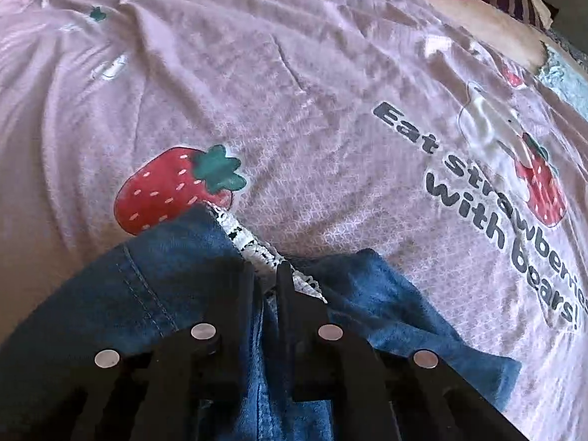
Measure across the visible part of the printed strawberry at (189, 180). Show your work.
Real size ≈ 7.2 cm
Edges: (114, 202), (239, 167)
Apparent size = √((239 - 114)² + (202 - 167)²) = 130 px
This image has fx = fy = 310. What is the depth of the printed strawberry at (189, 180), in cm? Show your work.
Distance = focal length · real size / apparent size = 310 · 7.2 / 130 = 17.2 cm
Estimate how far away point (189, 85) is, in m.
0.21
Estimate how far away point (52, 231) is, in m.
0.14
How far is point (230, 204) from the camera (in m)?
0.16
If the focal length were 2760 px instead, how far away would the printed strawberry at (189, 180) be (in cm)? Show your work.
Distance = focal length · real size / apparent size = 2760 · 7.2 / 130 = 152.9 cm
